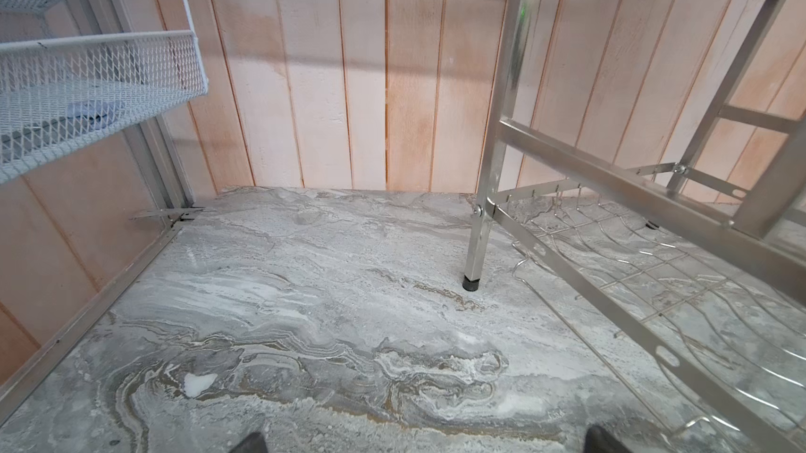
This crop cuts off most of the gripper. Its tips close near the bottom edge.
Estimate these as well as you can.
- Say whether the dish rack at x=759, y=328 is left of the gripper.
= No
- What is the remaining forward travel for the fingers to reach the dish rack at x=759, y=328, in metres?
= 0.179
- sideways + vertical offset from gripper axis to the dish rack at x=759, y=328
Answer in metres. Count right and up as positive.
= 0.317, -0.099
